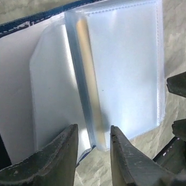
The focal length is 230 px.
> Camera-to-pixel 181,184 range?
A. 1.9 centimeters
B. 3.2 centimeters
B
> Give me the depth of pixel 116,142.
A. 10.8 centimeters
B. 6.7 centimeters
A
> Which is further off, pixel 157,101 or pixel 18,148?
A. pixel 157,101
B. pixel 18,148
A
